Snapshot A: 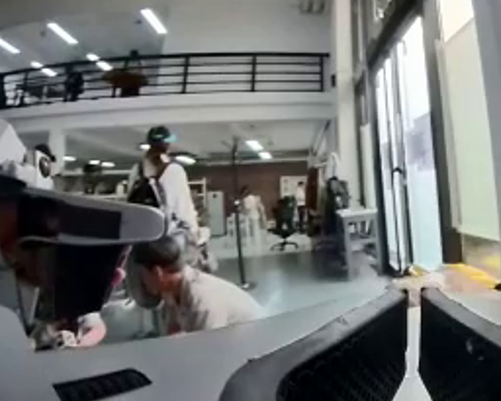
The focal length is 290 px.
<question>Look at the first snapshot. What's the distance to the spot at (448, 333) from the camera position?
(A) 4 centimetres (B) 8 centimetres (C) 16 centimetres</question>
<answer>B</answer>
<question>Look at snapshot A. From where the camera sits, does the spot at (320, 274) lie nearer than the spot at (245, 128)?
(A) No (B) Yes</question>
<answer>B</answer>
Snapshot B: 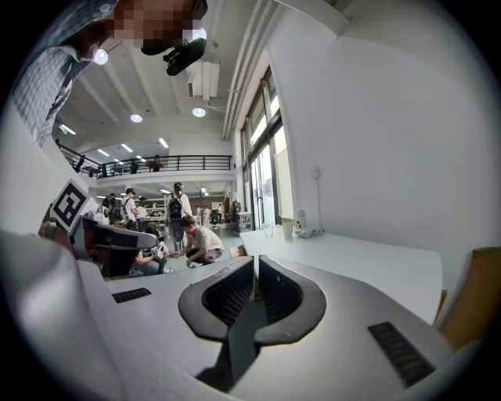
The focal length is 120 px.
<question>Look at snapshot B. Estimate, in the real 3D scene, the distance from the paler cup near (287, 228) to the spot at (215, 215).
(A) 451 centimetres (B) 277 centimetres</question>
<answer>A</answer>
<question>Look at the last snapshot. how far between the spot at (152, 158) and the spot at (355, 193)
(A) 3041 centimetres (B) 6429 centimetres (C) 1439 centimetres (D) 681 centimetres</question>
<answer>D</answer>
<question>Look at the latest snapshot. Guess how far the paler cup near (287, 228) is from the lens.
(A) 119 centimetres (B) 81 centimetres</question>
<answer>B</answer>
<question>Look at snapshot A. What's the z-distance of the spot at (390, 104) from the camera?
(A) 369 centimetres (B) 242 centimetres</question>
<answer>B</answer>
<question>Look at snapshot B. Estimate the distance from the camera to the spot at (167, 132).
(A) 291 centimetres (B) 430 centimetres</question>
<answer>B</answer>
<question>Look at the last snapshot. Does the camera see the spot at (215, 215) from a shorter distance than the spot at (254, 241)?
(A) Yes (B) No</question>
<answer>B</answer>
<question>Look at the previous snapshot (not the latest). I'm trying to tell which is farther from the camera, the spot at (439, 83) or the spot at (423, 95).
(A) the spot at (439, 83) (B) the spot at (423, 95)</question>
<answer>B</answer>
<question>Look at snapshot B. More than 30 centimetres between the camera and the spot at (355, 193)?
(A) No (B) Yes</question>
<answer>B</answer>
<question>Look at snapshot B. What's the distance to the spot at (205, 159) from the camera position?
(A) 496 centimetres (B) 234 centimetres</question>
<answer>A</answer>
